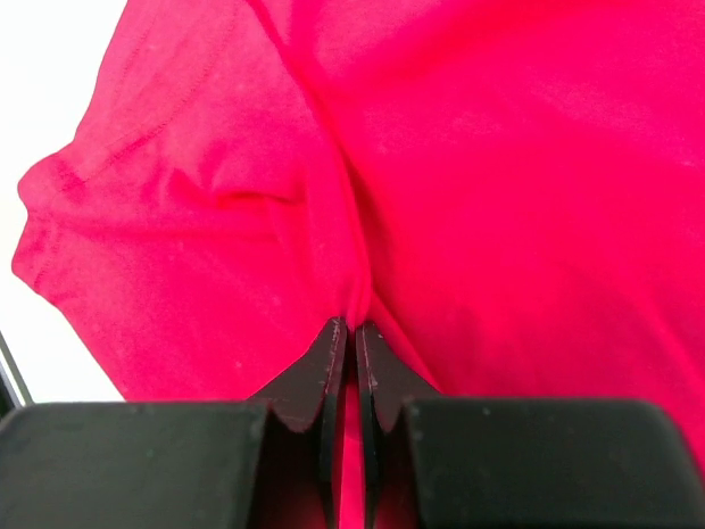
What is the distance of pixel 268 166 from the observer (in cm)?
17.2

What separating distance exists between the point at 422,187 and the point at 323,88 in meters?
0.055

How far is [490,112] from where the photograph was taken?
0.462ft

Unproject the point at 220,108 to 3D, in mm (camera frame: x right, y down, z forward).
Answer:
(-55, -65, 186)

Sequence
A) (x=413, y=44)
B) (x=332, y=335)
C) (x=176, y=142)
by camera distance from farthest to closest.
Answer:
(x=176, y=142) > (x=413, y=44) > (x=332, y=335)

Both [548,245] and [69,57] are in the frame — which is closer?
[548,245]

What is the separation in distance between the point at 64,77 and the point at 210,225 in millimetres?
148

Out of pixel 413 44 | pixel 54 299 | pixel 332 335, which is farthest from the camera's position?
pixel 54 299

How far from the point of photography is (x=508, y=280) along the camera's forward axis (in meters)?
0.143

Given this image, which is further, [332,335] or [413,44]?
[413,44]

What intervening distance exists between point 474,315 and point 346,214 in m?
0.056

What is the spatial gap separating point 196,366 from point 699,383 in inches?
7.31

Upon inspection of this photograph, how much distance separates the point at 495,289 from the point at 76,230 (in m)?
0.209

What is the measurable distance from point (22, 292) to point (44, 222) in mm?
72

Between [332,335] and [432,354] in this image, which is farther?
[432,354]

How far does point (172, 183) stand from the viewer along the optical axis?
0.653 ft

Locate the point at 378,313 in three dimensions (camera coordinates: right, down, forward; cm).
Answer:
(0.9, 1.7, 15.5)

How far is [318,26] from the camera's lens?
167 millimetres

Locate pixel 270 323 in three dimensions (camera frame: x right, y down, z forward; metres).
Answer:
(-0.034, 0.024, 0.183)

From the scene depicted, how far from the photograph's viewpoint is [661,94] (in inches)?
4.79

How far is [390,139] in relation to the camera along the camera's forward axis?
15.5cm

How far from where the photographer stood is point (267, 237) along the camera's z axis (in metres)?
0.182

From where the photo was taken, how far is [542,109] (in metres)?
0.134
